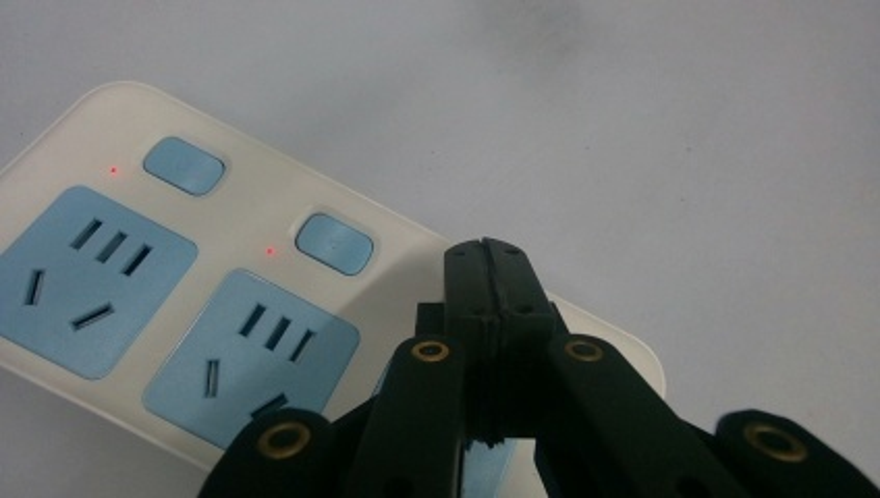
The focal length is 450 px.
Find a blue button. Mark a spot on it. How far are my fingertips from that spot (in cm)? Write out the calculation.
Where the fingertips would meet: at (480, 274), depth: about 11.2 cm
Blue button: at (179, 162), depth: about 11.0 cm
Ahead = object depth - fingertip depth = 11.0 - 11.2 = -0.2 cm
Right of the fingertips: about -7.4 cm
Down from the fingertips: about -2.8 cm
Total distance = sqrt(ahead^2 + right^2 + down^2) = sqrt((-0.2)^2 + (-7.4)^2 + (-2.8)^2) = 7.9 cm
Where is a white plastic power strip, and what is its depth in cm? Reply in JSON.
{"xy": [243, 208], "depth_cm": 10.9}
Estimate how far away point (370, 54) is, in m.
0.168
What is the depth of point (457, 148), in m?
0.160
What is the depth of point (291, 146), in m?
0.149
